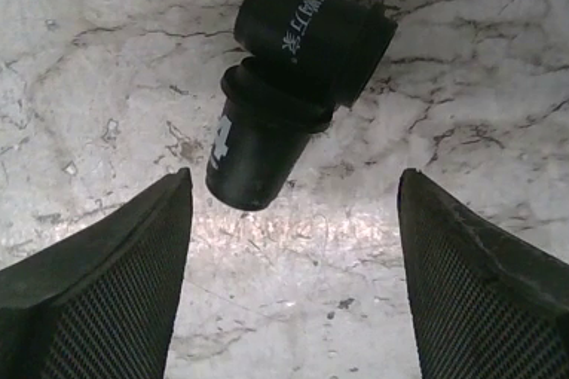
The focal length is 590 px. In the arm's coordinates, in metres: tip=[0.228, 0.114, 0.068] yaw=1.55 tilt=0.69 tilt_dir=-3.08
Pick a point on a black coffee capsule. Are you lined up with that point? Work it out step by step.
Black coffee capsule: pixel (318, 33)
Going straight down, the gripper lands at: (292, 157)
Gap right in the image: about 0.008 m
Gap up in the image: about 0.037 m
Image right, in the arm's axes = (cos(yaw), sin(yaw)) = (cos(1.55), sin(1.55)) = (0.021, 1.000)
Image up, in the arm's axes = (-sin(yaw), cos(yaw)) = (-1.000, 0.021)
Move = gap right * image right + gap up * image up = 0.008 * (0.021, 1.000) + 0.037 * (-1.000, 0.021) = (-0.037, 0.009) m
New position = tip + move = (0.228, 0.114) + (-0.037, 0.009) = (0.191, 0.123) m
Distance to move = sqrt((-0.037)^2 + 0.009^2) = 0.038 m
Lined up (within 0.02 m)? 0.038 >= 0.02, so no
